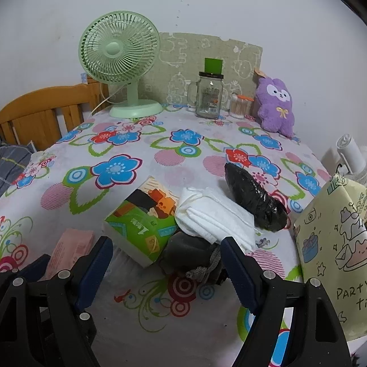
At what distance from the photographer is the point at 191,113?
1.726ft

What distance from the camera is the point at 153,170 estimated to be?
272 millimetres

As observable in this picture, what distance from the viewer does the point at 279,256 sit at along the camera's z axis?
16.8cm

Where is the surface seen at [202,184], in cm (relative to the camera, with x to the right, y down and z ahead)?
(2.8, 0.1, 25.3)

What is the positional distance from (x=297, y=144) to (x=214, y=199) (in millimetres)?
455

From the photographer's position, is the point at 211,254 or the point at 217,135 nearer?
the point at 211,254

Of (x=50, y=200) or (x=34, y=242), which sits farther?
(x=50, y=200)

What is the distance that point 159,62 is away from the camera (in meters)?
0.51

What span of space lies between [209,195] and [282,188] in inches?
7.34

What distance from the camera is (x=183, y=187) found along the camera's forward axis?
0.807 feet

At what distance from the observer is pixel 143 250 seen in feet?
0.41

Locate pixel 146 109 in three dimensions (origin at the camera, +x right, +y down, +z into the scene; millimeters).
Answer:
(-106, -221, 475)

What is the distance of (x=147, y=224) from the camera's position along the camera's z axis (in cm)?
13.7

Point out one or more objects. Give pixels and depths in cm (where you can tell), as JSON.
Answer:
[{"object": "glass jar", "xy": [209, 94]}, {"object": "folded white cloth", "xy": [213, 217], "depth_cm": 13.1}, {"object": "purple plush", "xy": [276, 106], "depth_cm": 45.0}, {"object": "green fan", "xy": [122, 65], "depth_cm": 33.8}, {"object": "green tissue pack", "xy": [144, 222], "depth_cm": 13.7}]

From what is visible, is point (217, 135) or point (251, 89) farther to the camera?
point (251, 89)

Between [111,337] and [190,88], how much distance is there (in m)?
0.67

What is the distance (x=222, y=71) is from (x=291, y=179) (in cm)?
45.0

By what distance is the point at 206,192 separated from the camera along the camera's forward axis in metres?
0.15
